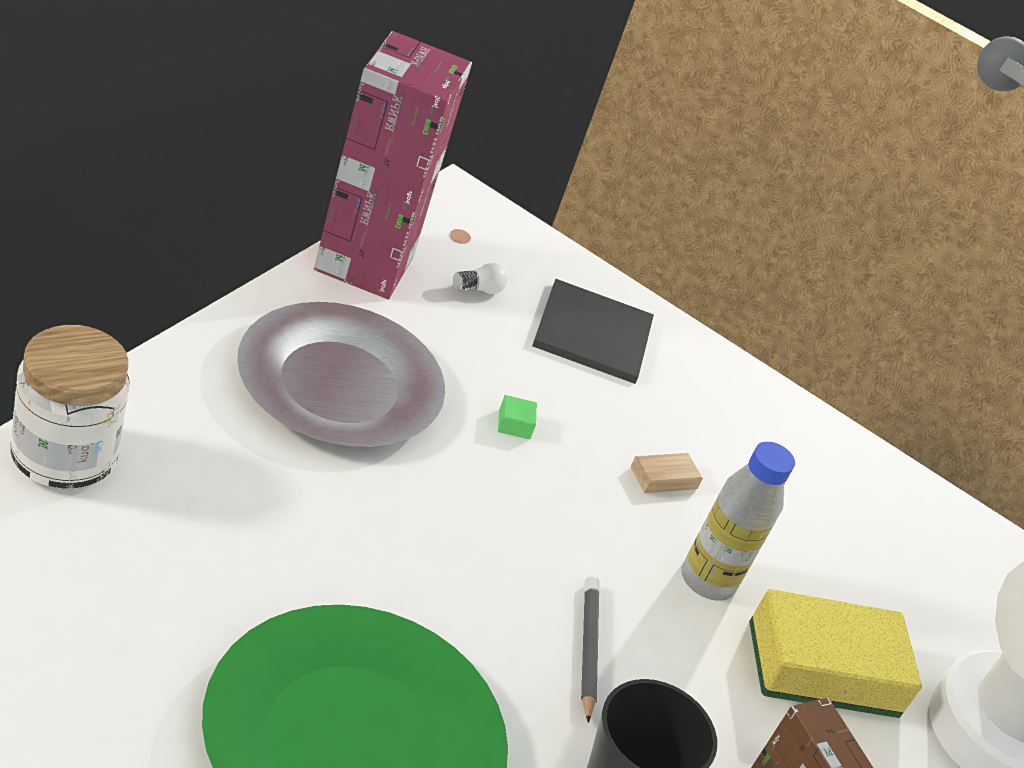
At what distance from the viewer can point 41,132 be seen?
267.3cm

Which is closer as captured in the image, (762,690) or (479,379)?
(762,690)

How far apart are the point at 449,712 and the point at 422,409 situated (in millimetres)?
277

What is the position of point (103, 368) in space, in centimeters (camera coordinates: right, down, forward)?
(-26.7, -1.0, 103.7)

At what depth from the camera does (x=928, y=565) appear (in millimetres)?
1266

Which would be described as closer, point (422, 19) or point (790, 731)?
point (790, 731)

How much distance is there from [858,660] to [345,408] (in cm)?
42.0

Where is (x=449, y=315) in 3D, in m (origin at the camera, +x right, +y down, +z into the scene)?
(-0.052, -0.058, 1.331)

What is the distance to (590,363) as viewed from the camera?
4.361ft

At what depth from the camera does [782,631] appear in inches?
43.82

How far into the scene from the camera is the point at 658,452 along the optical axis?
4.187 feet

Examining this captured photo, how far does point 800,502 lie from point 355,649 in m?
0.422

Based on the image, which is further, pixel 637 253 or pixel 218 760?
pixel 637 253

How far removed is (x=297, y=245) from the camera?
2.640 metres

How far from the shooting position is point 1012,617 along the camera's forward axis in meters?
1.069

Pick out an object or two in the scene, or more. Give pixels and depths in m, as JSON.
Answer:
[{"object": "ball", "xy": [996, 61], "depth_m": 1.154}, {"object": "block", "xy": [666, 472], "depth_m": 1.239}]

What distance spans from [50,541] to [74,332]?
0.139 metres

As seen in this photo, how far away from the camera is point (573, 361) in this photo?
52.43 inches
